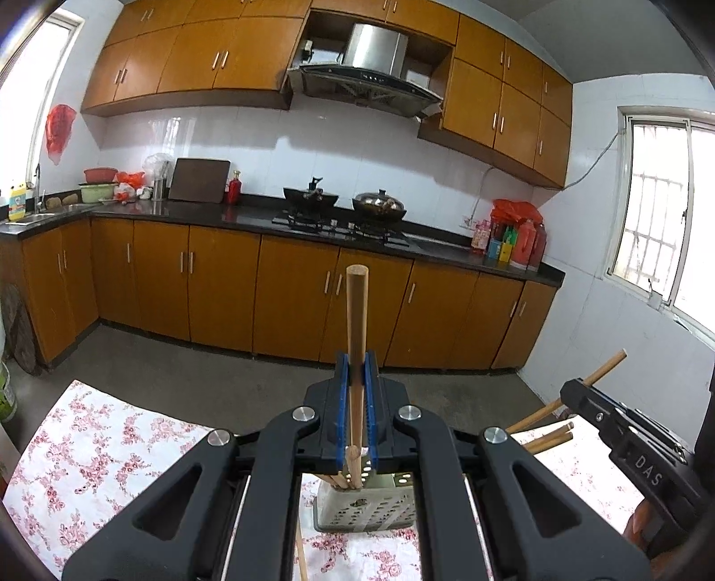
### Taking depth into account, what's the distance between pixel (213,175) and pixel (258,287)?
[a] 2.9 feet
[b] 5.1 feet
[a] 2.9 feet

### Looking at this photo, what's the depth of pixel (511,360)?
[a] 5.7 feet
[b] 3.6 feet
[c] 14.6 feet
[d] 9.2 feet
[a] 5.7 feet

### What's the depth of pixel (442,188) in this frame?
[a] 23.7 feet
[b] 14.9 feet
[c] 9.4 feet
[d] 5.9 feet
[d] 5.9 feet

